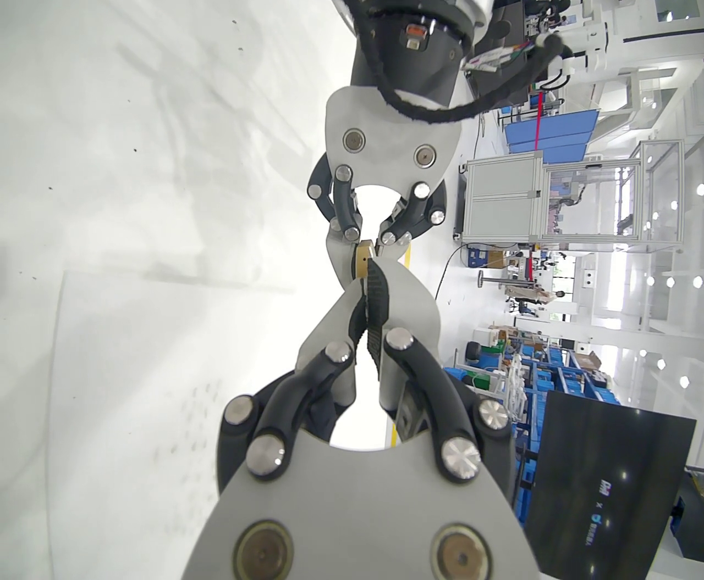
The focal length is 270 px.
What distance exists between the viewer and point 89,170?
16.1cm

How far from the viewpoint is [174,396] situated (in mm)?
213

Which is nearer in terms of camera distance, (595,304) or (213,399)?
(213,399)

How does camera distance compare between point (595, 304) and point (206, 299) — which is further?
point (595, 304)

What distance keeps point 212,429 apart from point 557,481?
2392 millimetres

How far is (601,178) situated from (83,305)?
12.648 feet

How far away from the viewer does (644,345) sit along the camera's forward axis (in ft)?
17.18

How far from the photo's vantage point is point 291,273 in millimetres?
310

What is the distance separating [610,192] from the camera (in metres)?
2.65

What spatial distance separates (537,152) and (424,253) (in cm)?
171.0

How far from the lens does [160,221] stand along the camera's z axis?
199 mm

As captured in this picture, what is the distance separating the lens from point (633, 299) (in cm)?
538.9

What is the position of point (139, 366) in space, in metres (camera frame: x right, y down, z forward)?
(-0.170, 0.067, 0.193)

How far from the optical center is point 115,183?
0.17 metres

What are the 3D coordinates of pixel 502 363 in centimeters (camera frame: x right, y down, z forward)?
(233.8, 134.5, 417.6)

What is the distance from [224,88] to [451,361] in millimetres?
3688

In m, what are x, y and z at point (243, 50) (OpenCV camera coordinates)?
(-0.112, -0.224, 0.238)

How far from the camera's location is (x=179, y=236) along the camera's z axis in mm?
212

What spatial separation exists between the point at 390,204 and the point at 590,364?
256.07 inches

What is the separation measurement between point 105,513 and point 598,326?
26.153 ft

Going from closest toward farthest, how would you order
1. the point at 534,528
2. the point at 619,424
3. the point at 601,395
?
the point at 619,424 → the point at 534,528 → the point at 601,395

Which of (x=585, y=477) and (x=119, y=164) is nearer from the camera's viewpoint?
(x=119, y=164)

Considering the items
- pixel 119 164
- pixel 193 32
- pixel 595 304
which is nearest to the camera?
pixel 119 164
